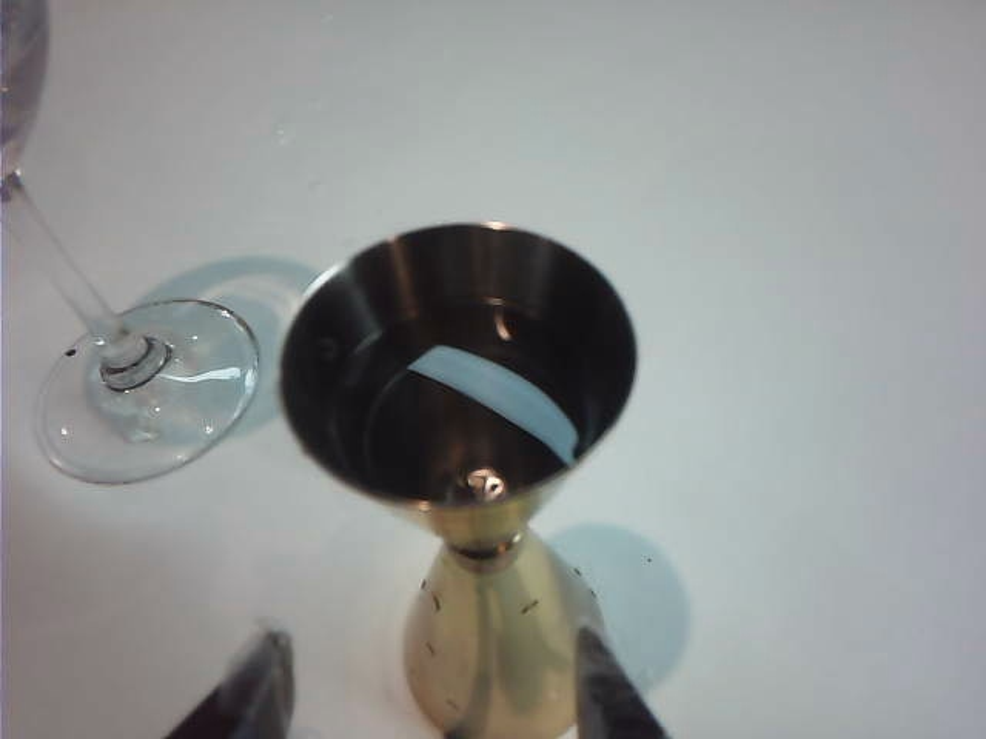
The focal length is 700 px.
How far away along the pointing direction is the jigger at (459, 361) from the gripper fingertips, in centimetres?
Roughly 3.0 cm.

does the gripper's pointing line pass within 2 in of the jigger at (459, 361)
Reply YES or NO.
YES.

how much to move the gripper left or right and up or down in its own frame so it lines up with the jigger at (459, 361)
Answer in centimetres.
Right 0.2 cm, up 2.6 cm.

